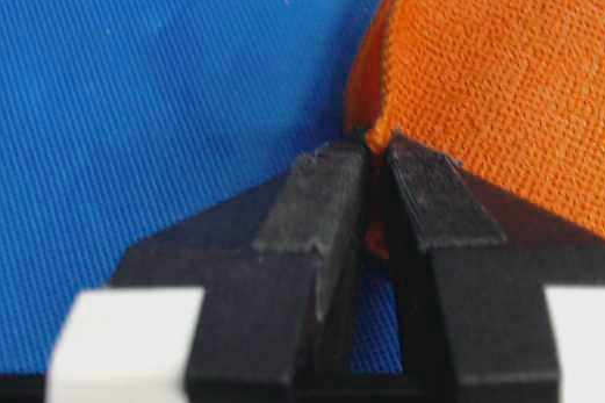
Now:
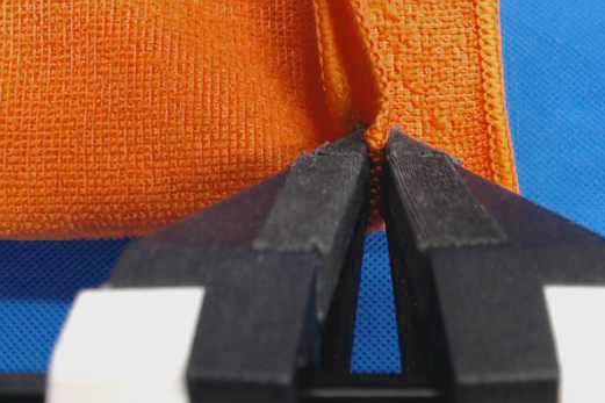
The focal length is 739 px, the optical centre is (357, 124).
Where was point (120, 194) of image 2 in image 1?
out of view
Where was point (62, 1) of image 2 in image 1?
out of view
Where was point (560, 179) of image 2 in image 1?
out of view
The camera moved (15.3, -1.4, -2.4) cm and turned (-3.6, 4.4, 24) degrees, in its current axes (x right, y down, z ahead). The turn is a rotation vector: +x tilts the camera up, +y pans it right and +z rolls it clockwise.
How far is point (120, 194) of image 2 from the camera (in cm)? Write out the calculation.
Same point in image 1: out of view, so can't triangulate
Depth ≈ 17.5 cm
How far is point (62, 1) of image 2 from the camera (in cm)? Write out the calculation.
Same point in image 1: out of view, so can't triangulate
Depth ≈ 18.3 cm
